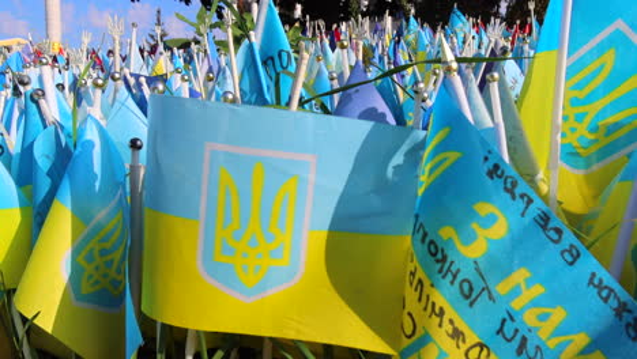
What is the distance between the camera and pixel (271, 138)?
About 66.9 centimetres
What is the distance between the camera and pixel (430, 298)?
About 66.1 centimetres
What is the distance between the camera and the thin flag stick located at (136, 222)?
About 75.3 centimetres
What is the distance between the camera and pixel (195, 303)?
About 69.2 centimetres
What is the distance between the camera and pixel (117, 264)?
About 78.4 centimetres
distance from pixel (430, 298) to the thin flag stick located at (136, 222)?
About 24.5 centimetres
